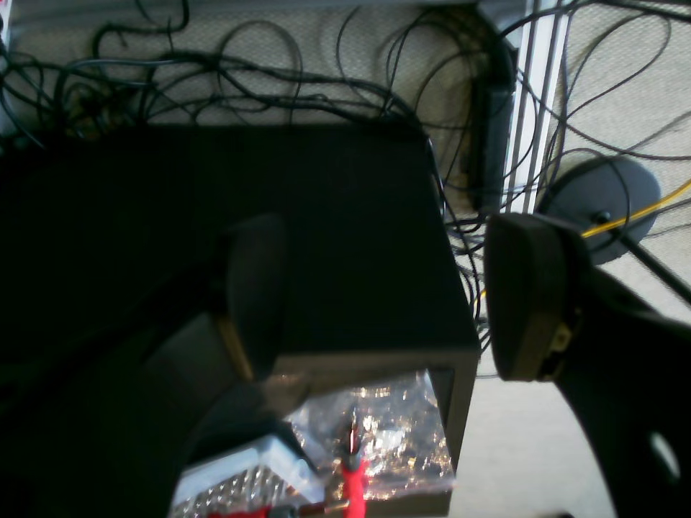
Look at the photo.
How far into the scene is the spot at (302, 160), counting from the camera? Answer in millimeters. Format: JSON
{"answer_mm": 486}
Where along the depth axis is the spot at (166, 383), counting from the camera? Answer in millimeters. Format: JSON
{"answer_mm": 74}
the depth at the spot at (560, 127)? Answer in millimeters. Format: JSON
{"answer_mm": 607}
